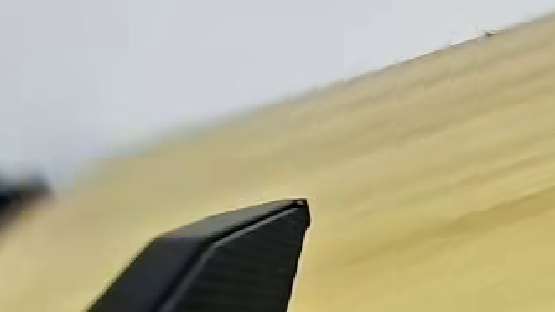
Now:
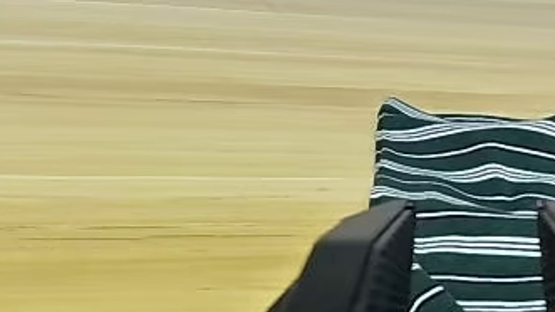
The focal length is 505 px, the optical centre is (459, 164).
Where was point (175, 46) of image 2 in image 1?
[368, 205]
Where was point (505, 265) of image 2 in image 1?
out of view
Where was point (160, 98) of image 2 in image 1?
[388, 261]
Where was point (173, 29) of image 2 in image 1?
[356, 189]
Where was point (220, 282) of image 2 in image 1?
out of view
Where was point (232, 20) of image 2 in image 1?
[394, 164]
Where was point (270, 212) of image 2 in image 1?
out of view
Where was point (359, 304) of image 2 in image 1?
on the gripper
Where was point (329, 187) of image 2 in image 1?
out of view
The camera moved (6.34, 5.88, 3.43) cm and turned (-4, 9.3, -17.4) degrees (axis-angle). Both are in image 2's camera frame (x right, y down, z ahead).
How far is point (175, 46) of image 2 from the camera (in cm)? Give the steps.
Same point in image 1: (368, 205)
Lens distortion: small
Corrected for the turn = (368, 205) rotated by (4, -9.3, 17.4) degrees = (278, 128)
Parallax in x = 278 - 175 = 103 px
Pixels from centre = 278 - 459 = -181 px
Depth = (focal length * move right - pixels from centre * move ahead) / parallax = (505 * 6.34 - (-181) * 3.43) / 103 = (3201.7 - (-620.83)) / 103 = 3822.53 / 103 = 37.1 cm
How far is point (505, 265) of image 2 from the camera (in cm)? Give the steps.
Same point in image 1: out of view, so can't triangulate
Estimated depth ≈ 22.3 cm
